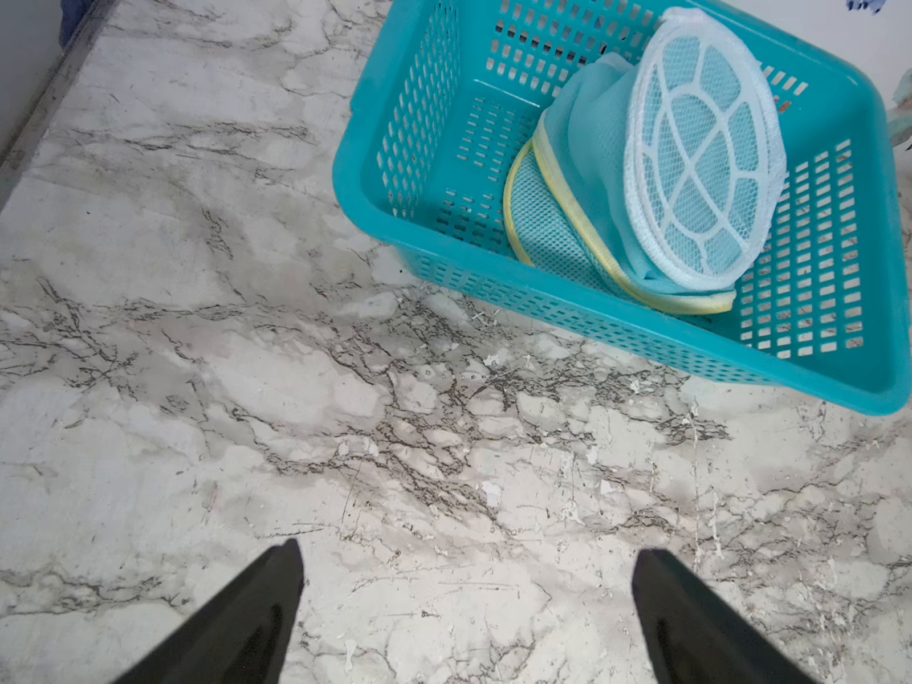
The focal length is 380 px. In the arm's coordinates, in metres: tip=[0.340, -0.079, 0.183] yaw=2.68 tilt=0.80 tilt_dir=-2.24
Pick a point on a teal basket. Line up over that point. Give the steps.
Teal basket: at (470, 65)
Where the gripper would land: (412, 512)
Gap right in the image ≈ 0.033 m
Gap up in the image ≈ 0.342 m
Image right, in the arm's axes = (cos(yaw), sin(yaw)) = (cos(2.68), sin(2.68)) = (-0.895, 0.445)
Image up, in the arm's axes = (-sin(yaw), cos(yaw)) = (-0.445, -0.895)
Move = gap right × image right + gap up × image up = 0.033 × (-0.895, 0.445) + 0.342 × (-0.445, -0.895) = (-0.182, -0.291) m
Target = tip + move = (0.340, -0.079) + (-0.182, -0.291) = (0.158, -0.370) m
Length of the move = √((-0.182)² + (-0.291)²) = 0.343 m
Lined up before the move (within 0.02 m)? 0.343 ≥ 0.02, so no
